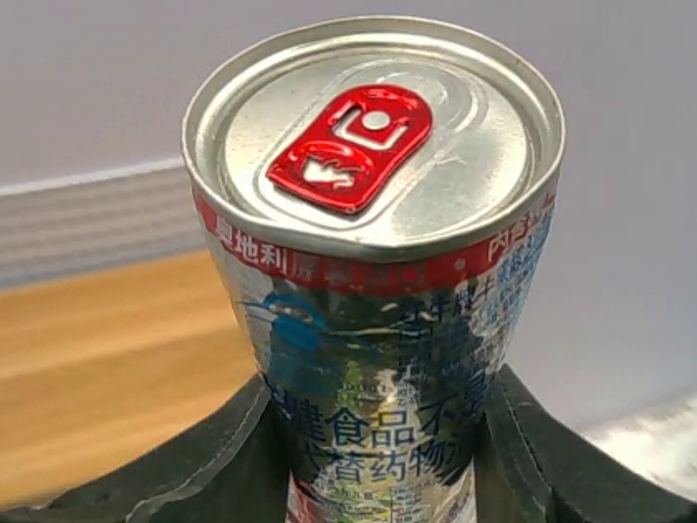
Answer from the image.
The z-distance from the camera to the spot at pixel (621, 58) is 49.8 centimetres.
From the viewpoint of this photo, the spot at pixel (27, 280) is 47.3 centimetres away.
Between the spot at pixel (525, 508) and the spot at pixel (366, 108), the nearer to the camera turns out to be the spot at pixel (525, 508).
The estimated depth of the spot at pixel (543, 42) from the camera is 47.4 centimetres.
